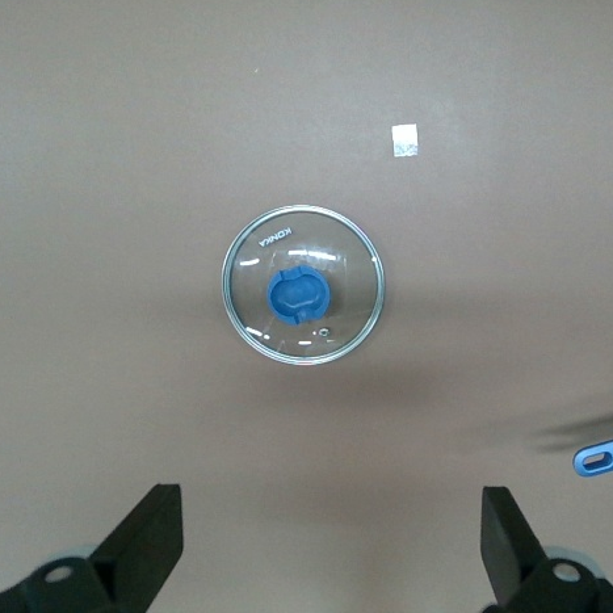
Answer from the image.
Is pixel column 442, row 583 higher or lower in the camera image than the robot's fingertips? lower
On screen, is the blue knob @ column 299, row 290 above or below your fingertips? above
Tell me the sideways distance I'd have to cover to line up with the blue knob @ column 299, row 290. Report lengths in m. left 0.05m
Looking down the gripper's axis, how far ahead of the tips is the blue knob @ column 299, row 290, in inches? 13in
